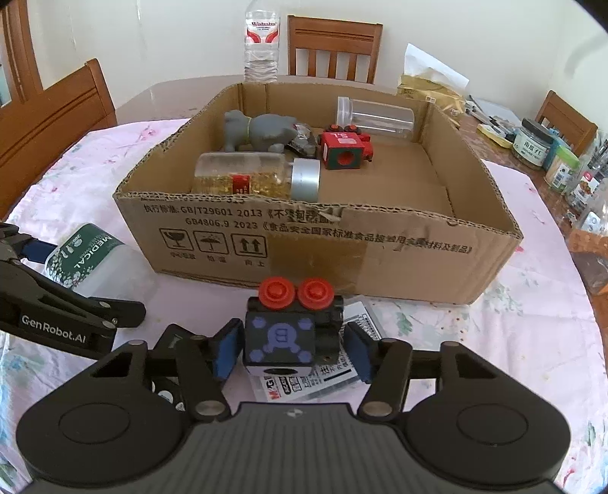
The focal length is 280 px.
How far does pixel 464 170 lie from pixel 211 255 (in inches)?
8.49

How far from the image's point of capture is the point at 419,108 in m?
0.29

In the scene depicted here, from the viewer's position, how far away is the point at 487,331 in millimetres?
172

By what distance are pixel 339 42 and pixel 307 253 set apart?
114.0 cm

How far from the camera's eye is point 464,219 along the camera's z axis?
0.20 m

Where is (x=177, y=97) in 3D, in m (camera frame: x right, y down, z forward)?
(-0.233, -0.326, 0.462)

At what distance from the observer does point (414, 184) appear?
0.25 m

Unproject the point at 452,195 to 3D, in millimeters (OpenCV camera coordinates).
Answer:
(147, -61, 228)

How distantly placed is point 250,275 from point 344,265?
6.0 centimetres

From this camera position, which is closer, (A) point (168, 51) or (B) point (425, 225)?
(B) point (425, 225)

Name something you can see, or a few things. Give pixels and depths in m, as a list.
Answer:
- floral tablecloth (513, 334): 0.168 m
- barcode-printed packet (315, 380): 0.146 m

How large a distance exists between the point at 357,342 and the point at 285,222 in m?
0.07

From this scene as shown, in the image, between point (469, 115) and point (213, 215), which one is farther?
point (469, 115)

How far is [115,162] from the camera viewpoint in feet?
0.98

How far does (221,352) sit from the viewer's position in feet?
0.32

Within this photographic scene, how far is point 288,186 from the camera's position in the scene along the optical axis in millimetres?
190

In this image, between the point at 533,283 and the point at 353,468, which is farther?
the point at 533,283

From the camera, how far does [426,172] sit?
27.1cm
